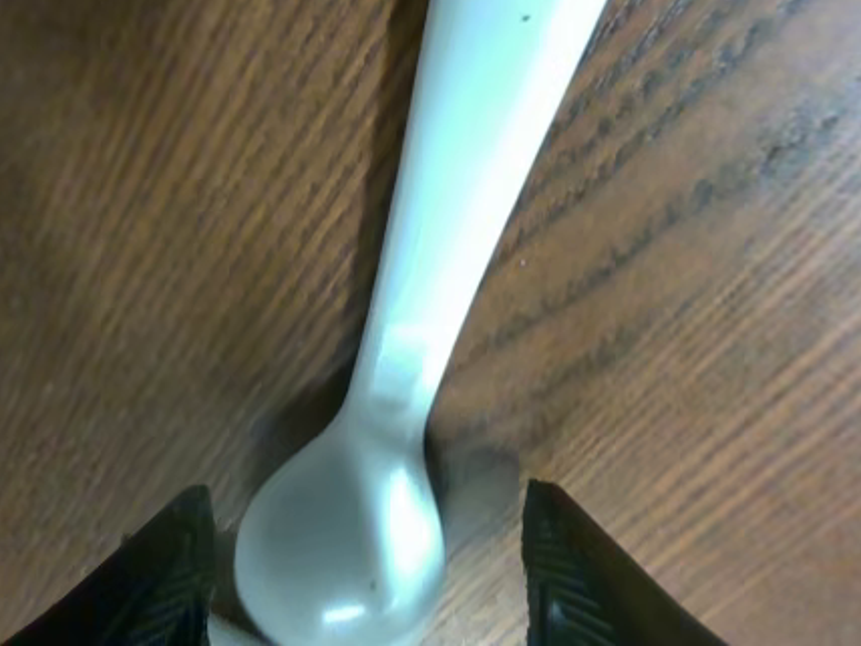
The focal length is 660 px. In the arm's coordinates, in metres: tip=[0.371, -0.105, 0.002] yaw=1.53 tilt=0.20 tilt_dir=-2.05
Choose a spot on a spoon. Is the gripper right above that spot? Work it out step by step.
Spoon: pixel (338, 562)
Spot straight below the gripper: (357, 497)
Error right in the picture ≈ -0.003 m
Error up in the picture ≈ -0.012 m
Picture right, in the arm's axes = (cos(yaw), sin(yaw)) = (cos(1.53), sin(1.53)) = (0.041, 0.999)
Picture up, in the arm's axes = (-sin(yaw), cos(yaw)) = (-0.999, 0.041)
Move = error right × picture right + error up × picture up = -0.003 × (0.041, 0.999) + (-0.012) × (-0.999, 0.041) = (0.012, -0.003) m
New position = tip + move = (0.371, -0.105) + (0.012, -0.003) = (0.383, -0.108) m
Length of the move = √(0.012² + (-0.003)²) = 0.012 m
Lined up (within 0.02 m)? 0.012 < 0.02, so yes
